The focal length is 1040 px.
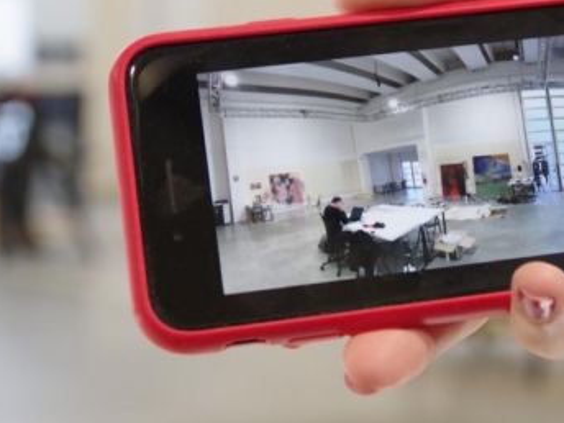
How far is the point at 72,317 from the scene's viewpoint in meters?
2.13

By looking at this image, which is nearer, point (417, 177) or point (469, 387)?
point (417, 177)

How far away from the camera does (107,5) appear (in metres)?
3.97

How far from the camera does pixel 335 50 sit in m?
0.54

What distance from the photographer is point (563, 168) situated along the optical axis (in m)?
0.53

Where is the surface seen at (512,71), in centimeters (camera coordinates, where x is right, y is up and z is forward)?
(12, 7, 54)

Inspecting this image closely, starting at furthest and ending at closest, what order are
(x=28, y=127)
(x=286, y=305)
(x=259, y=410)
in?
(x=28, y=127) > (x=259, y=410) > (x=286, y=305)

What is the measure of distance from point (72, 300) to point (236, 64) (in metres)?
1.83

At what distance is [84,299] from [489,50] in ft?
6.17

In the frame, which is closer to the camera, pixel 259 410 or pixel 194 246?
pixel 194 246

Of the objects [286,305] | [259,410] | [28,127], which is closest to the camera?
[286,305]

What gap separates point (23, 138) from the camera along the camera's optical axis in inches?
123

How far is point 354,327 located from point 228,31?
0.55ft

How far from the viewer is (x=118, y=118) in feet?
1.78

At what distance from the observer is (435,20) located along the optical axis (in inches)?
21.5

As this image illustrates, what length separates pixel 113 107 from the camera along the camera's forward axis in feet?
1.80

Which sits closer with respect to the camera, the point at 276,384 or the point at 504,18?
the point at 504,18

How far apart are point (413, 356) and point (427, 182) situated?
90 mm

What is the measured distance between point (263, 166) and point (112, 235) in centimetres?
264

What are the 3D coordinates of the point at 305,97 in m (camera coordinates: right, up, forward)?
(0.01, 0.06, 0.54)

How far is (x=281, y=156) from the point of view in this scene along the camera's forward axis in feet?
1.78

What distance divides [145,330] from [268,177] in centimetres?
10

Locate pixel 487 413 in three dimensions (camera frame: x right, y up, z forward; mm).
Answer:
(286, -282, 1436)
